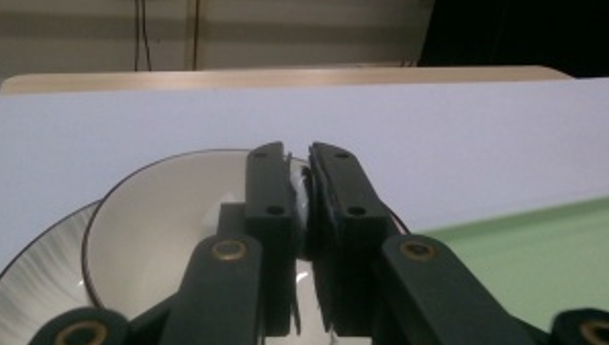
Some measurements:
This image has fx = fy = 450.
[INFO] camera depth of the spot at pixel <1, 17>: 44 inches
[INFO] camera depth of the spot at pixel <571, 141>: 18 inches
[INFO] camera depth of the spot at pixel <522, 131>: 18 inches
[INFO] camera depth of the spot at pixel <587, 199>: 15 inches
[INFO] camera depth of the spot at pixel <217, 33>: 58 inches
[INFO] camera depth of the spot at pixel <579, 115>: 21 inches
